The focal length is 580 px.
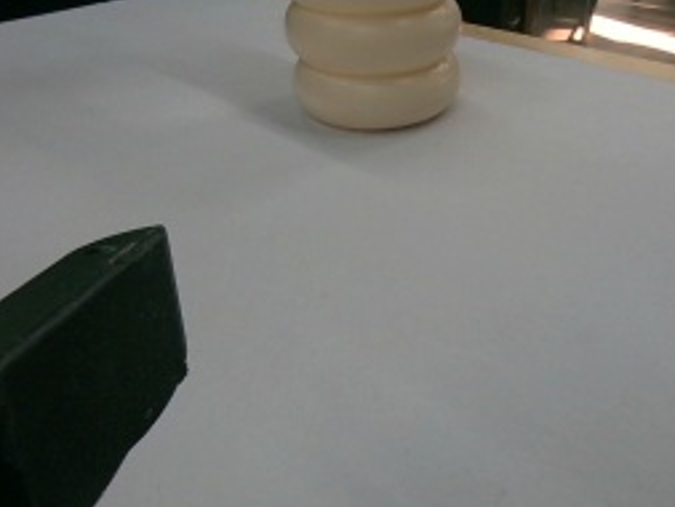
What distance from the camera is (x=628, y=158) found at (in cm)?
28.8

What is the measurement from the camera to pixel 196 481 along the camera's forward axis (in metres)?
0.166

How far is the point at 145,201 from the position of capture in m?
0.295

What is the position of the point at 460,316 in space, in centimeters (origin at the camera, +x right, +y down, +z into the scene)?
(4.5, 2.3, 20.6)

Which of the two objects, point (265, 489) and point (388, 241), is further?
point (388, 241)

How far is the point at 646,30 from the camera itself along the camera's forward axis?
282.5 cm

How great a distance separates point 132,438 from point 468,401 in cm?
11.9

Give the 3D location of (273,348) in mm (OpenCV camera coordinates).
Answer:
(-21, 33, 205)

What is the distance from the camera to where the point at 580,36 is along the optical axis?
206.0 centimetres

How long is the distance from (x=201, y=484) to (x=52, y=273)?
10.5 centimetres

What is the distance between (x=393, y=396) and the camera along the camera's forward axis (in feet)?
0.592

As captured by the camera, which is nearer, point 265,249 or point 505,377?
point 505,377

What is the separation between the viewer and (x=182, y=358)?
0.305 feet

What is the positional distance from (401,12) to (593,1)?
2.111 m

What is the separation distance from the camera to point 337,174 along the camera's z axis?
11.83 inches

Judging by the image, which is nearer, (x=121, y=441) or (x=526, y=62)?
(x=121, y=441)

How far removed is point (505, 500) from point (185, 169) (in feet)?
0.780
